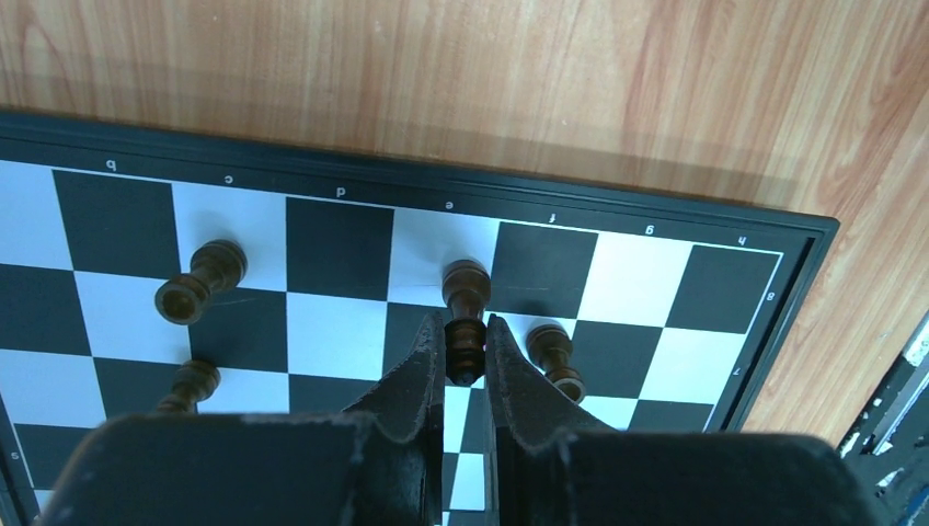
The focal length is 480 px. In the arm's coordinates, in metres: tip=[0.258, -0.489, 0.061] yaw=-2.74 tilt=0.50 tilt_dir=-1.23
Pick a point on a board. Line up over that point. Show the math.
Board: at (668, 278)
Where the gripper would land: (466, 289)
Offset right in the picture ≈ 0.075 m
Offset up in the picture ≈ 0.003 m
Picture right, in the arm's axes = (cos(yaw), sin(yaw)) = (cos(-2.74), sin(-2.74)) = (-0.920, -0.391)
Picture up, in the arm's axes = (-sin(yaw), cos(yaw)) = (0.391, -0.920)
Move = offset right · picture right + offset up · picture up = 0.075 · (-0.920, -0.391) + 0.003 · (0.391, -0.920) = (-0.068, -0.032) m
Target = tip + move = (0.258, -0.489) + (-0.068, -0.032) = (0.190, -0.521) m
Length of the move = √((-0.068)² + (-0.032)²) = 0.075 m
Already lined up (within 0.02 m)? 0.075 ≥ 0.02, so no
